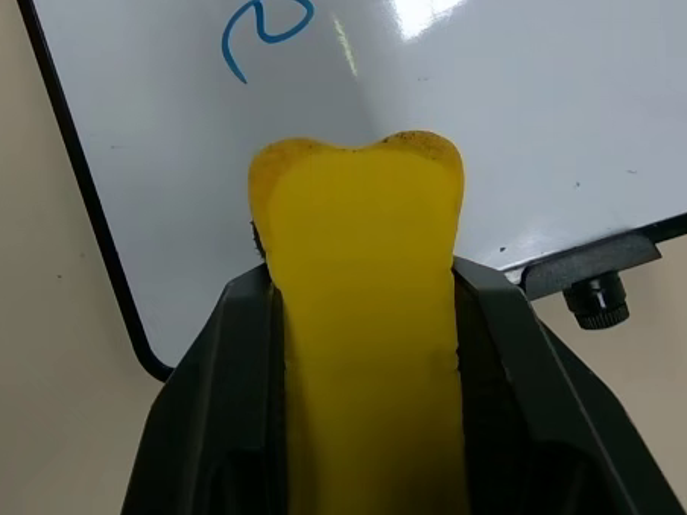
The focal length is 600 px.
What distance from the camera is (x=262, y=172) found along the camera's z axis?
0.281 ft

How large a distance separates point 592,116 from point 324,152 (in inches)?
4.06

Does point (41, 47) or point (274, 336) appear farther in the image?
point (41, 47)

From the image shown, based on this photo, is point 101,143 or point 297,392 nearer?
point 297,392

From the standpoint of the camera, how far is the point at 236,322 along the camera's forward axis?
0.076 m

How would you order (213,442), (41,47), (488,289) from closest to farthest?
(213,442) → (488,289) → (41,47)

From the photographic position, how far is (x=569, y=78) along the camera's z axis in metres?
0.159

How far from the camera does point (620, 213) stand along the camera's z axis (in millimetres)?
162

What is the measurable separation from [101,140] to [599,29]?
0.140 meters

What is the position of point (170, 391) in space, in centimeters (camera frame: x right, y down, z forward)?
(-2.0, 1.5, 6.8)

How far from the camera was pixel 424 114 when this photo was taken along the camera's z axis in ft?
0.536

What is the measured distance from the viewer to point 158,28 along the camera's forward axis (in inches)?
6.42

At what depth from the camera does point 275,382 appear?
0.228 ft

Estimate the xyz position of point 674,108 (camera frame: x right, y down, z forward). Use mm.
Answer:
(85, -39, 158)

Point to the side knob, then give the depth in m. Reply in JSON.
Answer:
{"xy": [601, 303], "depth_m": 0.160}

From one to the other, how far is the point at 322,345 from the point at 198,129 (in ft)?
0.349

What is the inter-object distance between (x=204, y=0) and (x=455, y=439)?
0.137 metres

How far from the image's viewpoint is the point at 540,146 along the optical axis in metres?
0.162
